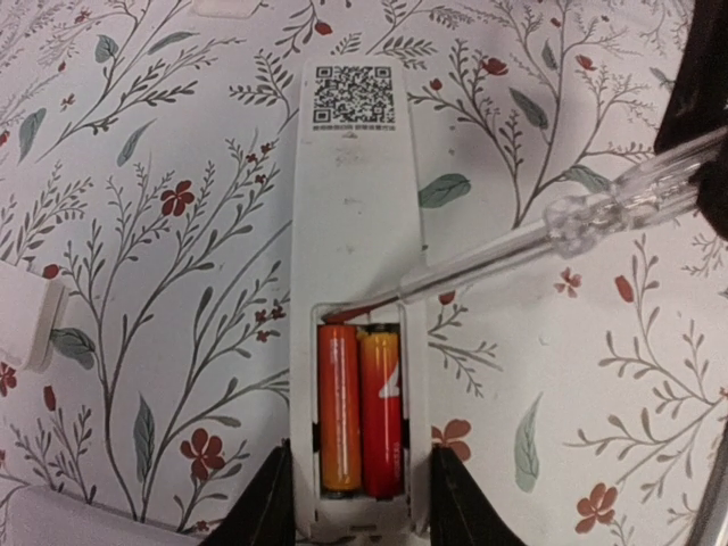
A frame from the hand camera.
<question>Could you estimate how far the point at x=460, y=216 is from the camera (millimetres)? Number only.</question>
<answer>128</answer>
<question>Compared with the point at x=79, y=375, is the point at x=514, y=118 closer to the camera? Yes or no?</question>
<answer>No</answer>
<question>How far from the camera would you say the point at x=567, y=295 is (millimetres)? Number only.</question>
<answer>120</answer>
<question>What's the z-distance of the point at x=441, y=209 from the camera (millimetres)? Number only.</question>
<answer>128</answer>
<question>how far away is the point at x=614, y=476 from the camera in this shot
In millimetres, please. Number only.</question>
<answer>101</answer>
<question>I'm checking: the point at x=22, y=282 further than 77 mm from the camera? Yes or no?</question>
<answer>Yes</answer>
